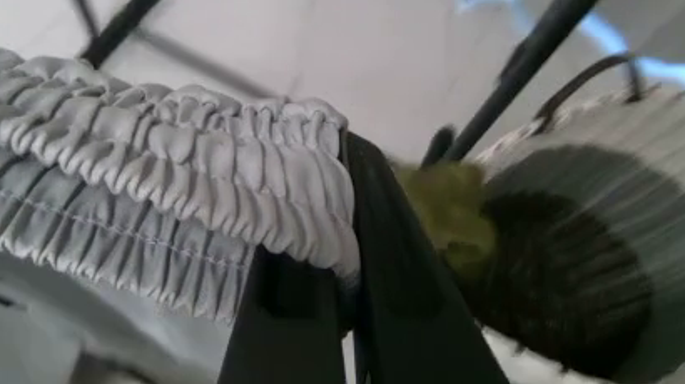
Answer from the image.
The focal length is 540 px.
The spot at (642, 0) and the spot at (497, 294): which one is nearer to the camera?
The spot at (497, 294) is closer.
How much distance lies between the spot at (615, 308) and the spot at (497, 294), point to point?
About 7.2 inches.
Which lies at the greater depth: the spot at (615, 308) or the spot at (625, 14)?
The farther one is the spot at (625, 14).
What distance is the spot at (122, 17) from the camera at?
Estimated at 42.7 inches.
What's farther from the viewpoint: the spot at (368, 121) or the spot at (624, 311)?
The more distant is the spot at (368, 121).
